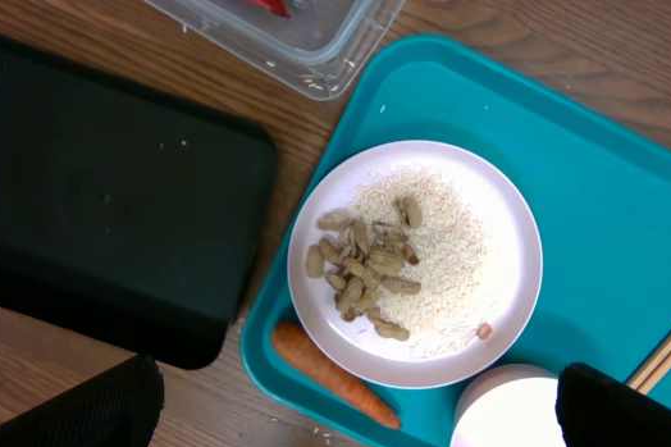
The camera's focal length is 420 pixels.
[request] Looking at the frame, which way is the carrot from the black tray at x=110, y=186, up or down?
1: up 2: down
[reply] 2: down
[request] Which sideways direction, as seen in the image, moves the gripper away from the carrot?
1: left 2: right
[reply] 2: right
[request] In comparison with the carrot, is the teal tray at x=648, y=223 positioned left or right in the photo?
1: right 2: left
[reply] 1: right
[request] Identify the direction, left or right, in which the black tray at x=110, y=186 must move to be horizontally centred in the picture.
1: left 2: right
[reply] 2: right
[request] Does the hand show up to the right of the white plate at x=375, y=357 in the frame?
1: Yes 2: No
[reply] 2: No
